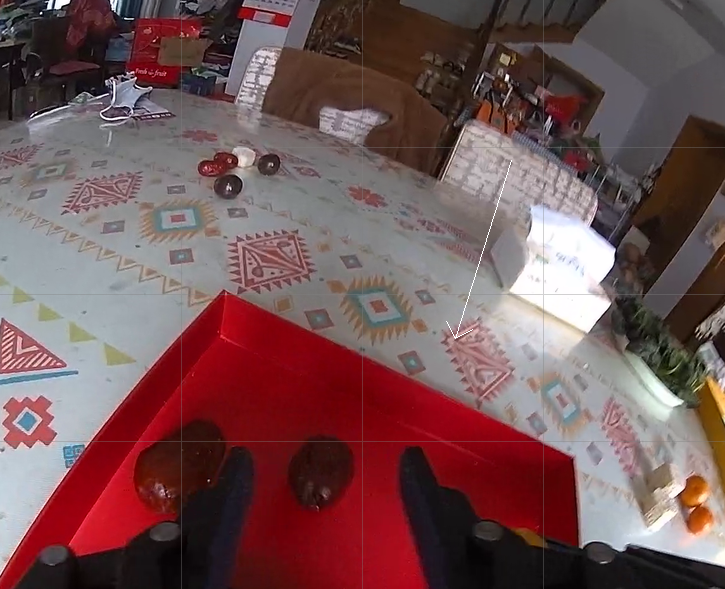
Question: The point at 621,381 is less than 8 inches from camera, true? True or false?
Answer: False

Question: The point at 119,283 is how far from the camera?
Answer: ~8.9 inches

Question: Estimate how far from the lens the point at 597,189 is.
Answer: ~133.2 inches

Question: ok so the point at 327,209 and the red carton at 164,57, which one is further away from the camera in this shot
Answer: The red carton at 164,57

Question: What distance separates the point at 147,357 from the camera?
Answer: ~7.5 inches

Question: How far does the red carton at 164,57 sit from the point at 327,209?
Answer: ~96.1 inches

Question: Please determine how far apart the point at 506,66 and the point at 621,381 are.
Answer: ~111.0 inches

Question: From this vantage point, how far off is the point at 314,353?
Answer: ~8.2 inches

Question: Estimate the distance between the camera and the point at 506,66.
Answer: ~94.8 inches

